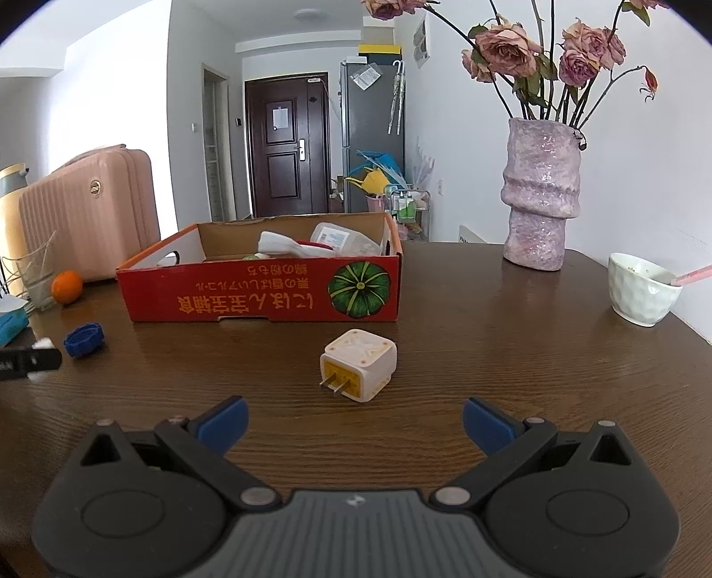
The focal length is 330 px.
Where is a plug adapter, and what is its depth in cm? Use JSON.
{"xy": [359, 365], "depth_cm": 21.4}
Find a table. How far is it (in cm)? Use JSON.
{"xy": [490, 338], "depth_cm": 29.8}
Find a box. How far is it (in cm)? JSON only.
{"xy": [267, 294], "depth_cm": 31.3}
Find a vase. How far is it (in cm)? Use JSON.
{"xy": [541, 196], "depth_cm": 40.4}
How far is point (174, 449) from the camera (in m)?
0.068
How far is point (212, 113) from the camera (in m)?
3.001
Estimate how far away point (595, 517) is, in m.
0.041
